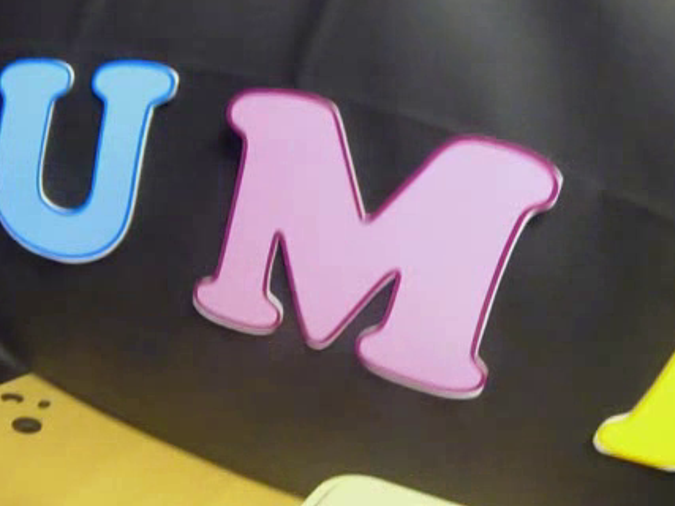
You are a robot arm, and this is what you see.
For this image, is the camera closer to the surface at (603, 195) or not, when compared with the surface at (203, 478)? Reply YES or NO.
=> YES
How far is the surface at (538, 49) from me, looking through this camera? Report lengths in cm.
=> 43.0 cm
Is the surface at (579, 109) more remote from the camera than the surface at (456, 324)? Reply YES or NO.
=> NO
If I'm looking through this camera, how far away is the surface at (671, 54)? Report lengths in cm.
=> 38.8 cm
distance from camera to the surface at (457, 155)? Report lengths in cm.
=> 46.5 cm
